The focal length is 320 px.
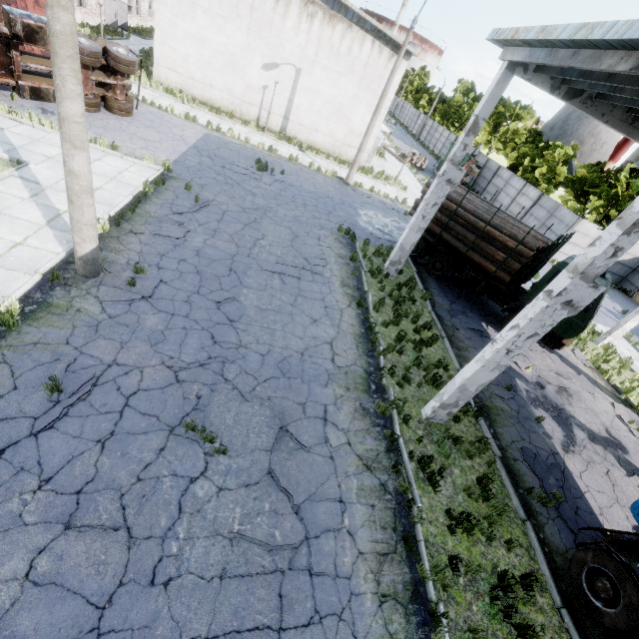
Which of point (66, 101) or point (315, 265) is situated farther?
point (315, 265)

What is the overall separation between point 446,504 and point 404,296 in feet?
23.3

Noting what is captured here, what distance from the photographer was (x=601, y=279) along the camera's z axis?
11.8m

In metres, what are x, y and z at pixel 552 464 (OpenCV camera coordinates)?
(6.62, 4.12, 9.07)

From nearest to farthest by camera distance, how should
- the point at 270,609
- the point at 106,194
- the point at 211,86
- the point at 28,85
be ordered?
1. the point at 270,609
2. the point at 106,194
3. the point at 28,85
4. the point at 211,86

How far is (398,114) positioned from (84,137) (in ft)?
277

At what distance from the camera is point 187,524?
201 inches

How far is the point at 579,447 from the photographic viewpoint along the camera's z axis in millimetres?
10164

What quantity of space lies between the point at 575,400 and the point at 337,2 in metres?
25.8

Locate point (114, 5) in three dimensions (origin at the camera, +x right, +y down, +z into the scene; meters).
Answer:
(-19.61, -30.01, 30.53)

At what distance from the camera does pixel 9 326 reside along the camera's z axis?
20.7 ft

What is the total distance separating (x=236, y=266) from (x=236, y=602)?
8511mm

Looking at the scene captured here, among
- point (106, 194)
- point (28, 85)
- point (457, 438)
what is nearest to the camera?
point (457, 438)

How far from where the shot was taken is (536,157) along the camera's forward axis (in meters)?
33.2

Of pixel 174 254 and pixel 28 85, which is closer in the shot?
pixel 174 254

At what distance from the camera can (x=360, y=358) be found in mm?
9453

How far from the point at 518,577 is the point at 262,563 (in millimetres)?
5266

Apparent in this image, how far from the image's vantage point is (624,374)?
51.0ft

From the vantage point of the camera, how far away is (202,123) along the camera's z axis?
65.8 feet

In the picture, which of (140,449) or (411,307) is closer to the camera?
(140,449)

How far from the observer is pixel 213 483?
5.67 meters

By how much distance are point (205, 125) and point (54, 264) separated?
16.4 m

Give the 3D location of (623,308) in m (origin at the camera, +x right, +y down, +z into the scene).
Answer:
(23.49, -0.89, 24.69)
